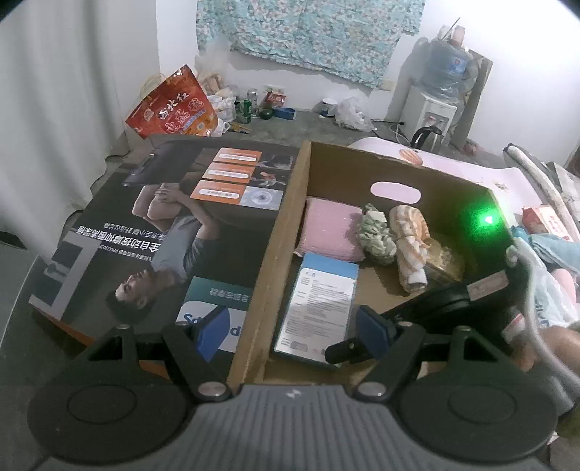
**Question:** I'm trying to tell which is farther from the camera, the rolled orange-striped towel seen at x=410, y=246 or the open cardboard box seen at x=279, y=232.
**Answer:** rolled orange-striped towel

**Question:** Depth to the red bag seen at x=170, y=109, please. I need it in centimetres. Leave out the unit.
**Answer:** 109.1

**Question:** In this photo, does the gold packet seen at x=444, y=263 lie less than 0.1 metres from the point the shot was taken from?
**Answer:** No.

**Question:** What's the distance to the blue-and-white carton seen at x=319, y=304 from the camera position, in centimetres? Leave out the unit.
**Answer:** 29.5

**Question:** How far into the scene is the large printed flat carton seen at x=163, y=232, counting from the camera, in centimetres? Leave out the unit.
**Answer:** 42.2

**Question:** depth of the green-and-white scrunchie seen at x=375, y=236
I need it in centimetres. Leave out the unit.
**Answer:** 32.9

